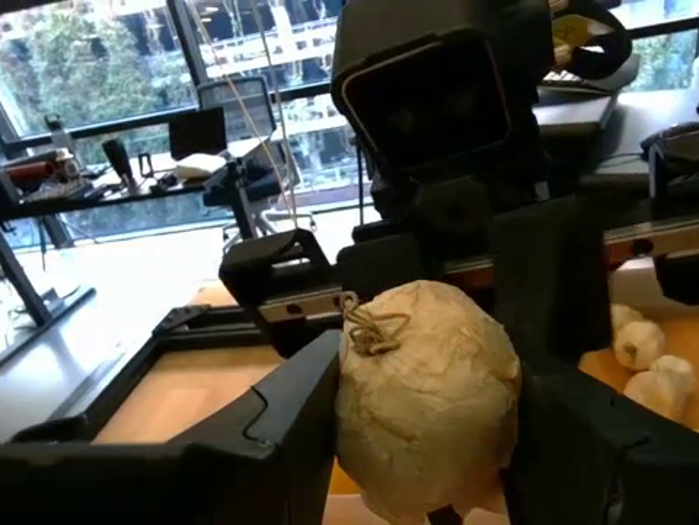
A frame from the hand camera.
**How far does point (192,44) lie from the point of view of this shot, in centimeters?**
319.7 cm

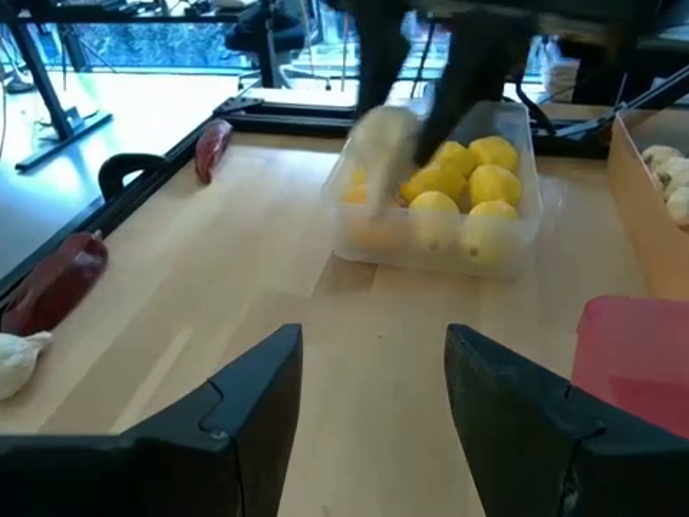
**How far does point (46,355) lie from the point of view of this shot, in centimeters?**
36.2 cm

